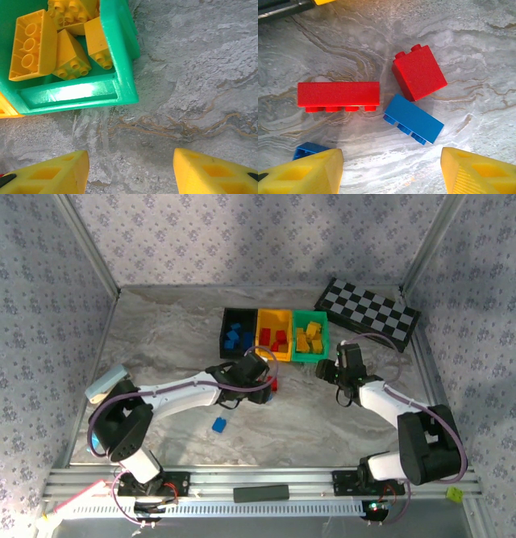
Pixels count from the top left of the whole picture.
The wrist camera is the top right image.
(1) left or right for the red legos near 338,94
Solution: left
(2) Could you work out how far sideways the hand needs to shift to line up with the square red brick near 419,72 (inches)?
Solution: right: 0.9 in
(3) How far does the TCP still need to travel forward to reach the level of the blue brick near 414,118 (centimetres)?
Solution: 4.0 cm
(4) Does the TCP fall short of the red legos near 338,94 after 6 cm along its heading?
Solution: nope
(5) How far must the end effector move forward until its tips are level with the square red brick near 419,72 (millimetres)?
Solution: 58 mm
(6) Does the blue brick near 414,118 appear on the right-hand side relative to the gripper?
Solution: yep
